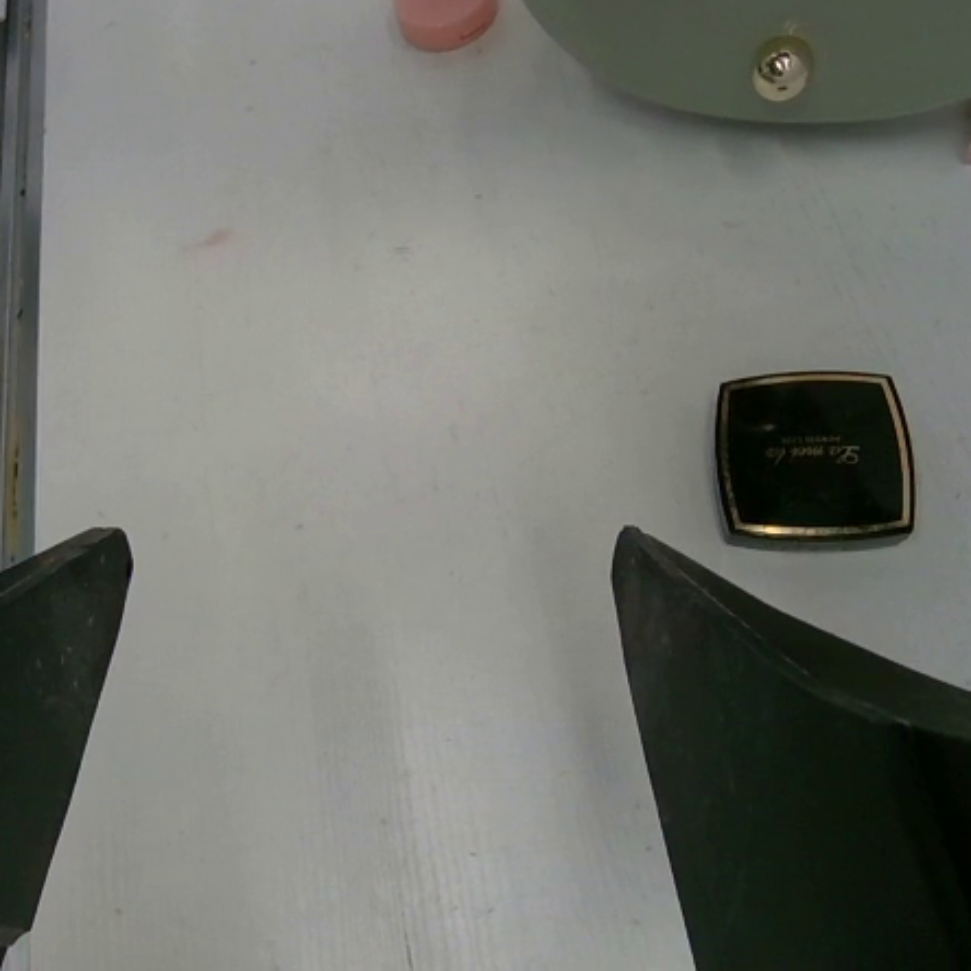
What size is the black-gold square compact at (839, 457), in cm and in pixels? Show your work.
Real size: about 6.7 cm
Edges: (716, 457), (910, 457)
Apparent size = 910 - 716 = 194 px
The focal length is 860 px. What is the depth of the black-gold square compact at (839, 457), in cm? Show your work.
Depth = focal length * real size / apparent size = 860 * 6.7 / 194 = 29.7 cm
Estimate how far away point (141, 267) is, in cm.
45.8
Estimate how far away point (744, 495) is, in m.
0.32
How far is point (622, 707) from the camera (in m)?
0.32
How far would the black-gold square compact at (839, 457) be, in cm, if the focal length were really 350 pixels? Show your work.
Depth = focal length * real size / apparent size = 350 * 6.7 / 194 = 12.1 cm
